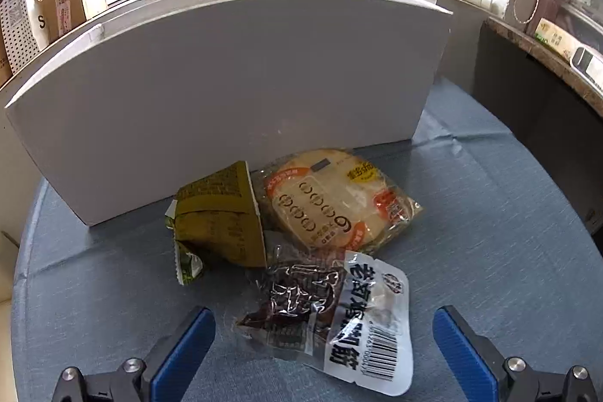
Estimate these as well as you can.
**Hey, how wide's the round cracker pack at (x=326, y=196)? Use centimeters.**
I'd estimate 8.1 centimeters.

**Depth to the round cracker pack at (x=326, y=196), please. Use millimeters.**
I'd estimate 152 millimeters.

